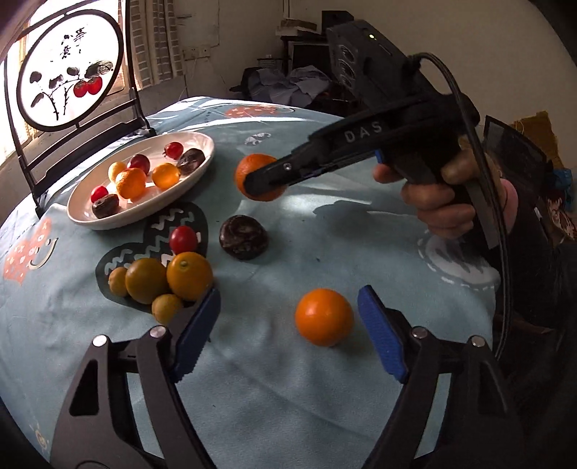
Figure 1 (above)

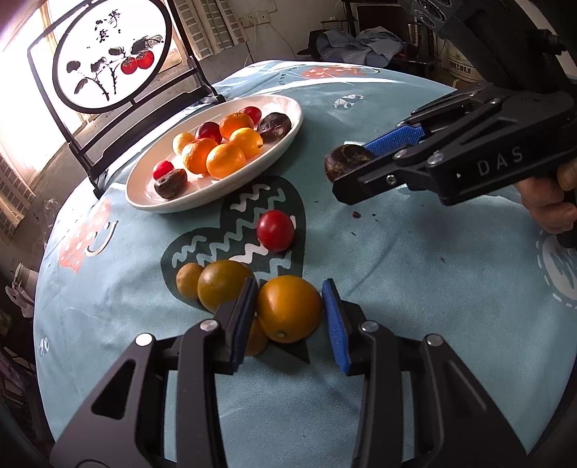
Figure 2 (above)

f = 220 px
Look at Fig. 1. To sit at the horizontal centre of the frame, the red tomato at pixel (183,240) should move right.
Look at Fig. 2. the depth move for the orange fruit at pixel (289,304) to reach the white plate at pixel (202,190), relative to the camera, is farther
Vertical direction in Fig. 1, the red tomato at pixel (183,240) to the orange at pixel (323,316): down.
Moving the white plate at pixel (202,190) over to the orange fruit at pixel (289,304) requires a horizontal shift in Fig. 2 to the right.
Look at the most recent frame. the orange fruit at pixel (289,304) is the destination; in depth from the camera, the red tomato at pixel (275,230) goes closer
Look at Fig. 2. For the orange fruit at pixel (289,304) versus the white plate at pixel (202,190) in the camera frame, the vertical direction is down.
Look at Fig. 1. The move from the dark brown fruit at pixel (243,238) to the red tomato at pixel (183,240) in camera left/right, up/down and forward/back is 5.5 cm left, 0.2 cm down and 0.4 cm back.
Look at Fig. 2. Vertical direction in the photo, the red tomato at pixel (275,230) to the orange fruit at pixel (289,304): down.
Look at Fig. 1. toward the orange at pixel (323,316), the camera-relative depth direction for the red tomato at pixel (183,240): closer
